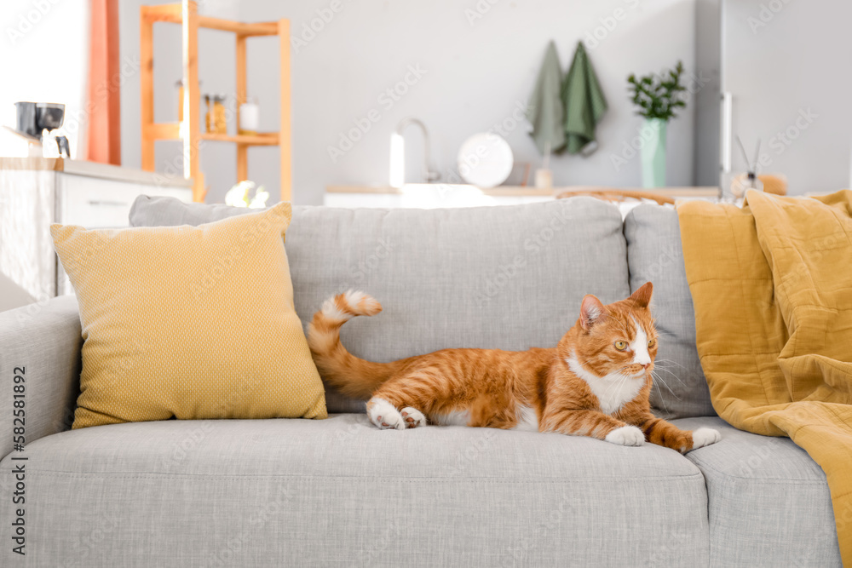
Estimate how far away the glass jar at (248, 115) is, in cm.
354.1
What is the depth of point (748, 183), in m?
2.779
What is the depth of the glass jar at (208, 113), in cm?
342.8
